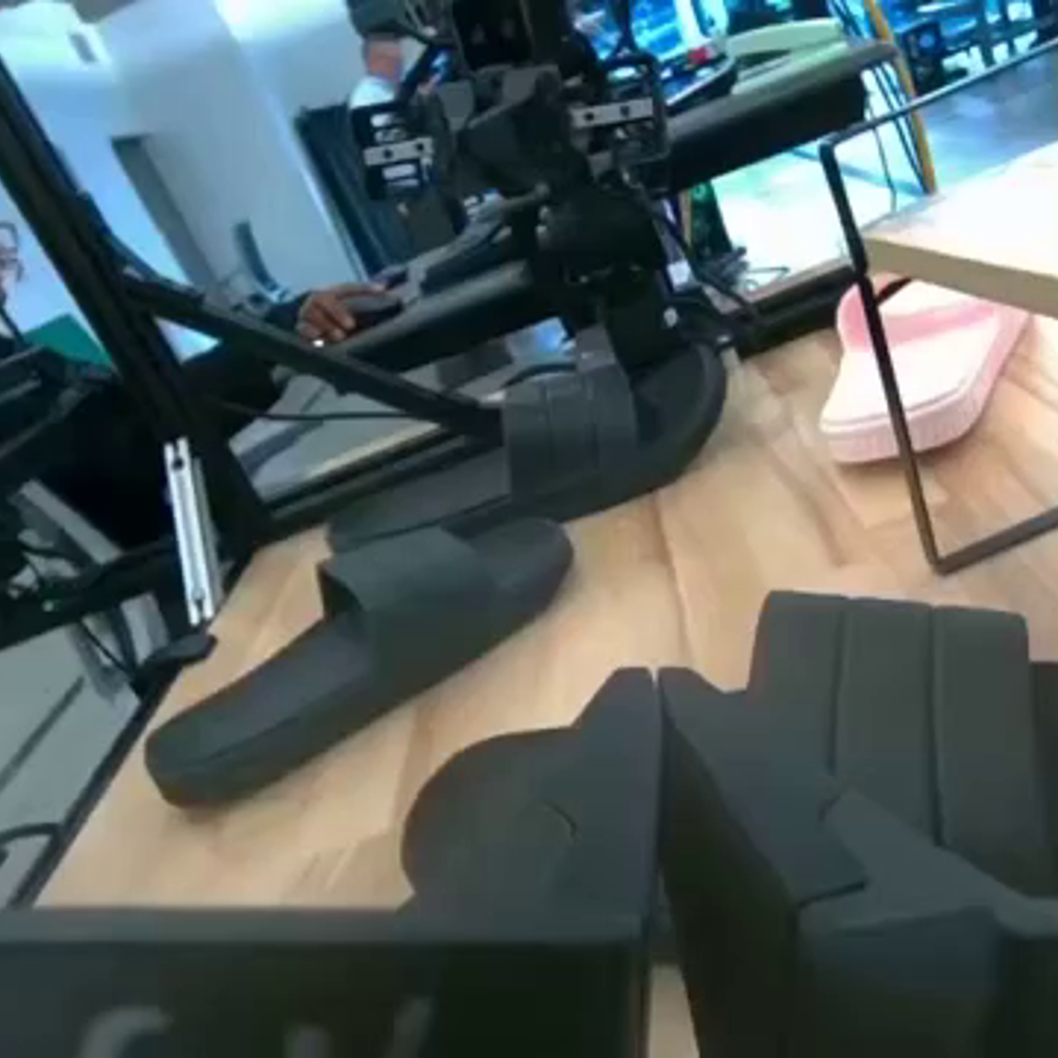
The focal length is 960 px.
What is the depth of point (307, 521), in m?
0.786
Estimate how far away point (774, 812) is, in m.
0.070
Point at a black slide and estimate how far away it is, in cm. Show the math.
Pixel: (427, 598)
Endpoints: (147, 763), (544, 522)
Size in pixels = √((544 - 147)² + (763 - 522)²) = 464 px
Physical size ≈ 23.8 cm
Depth = focal length × physical size / size in pixels = 960 × 23.8 / 464 = 49.2 cm
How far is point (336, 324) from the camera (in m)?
1.189
